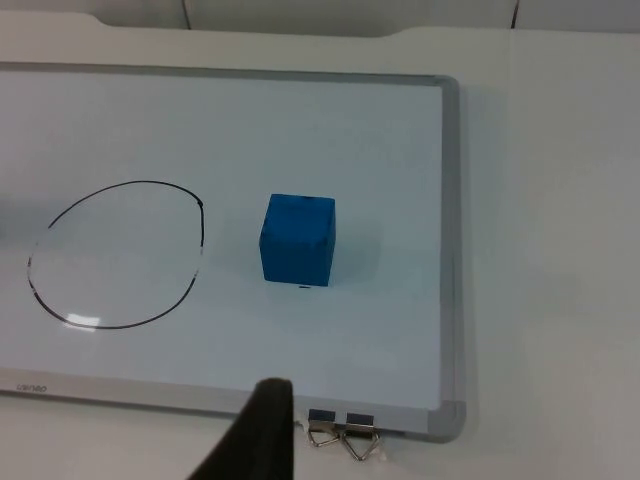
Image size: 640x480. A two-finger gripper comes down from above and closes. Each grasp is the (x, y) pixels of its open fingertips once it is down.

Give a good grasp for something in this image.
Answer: [[255, 239], [346, 249]]

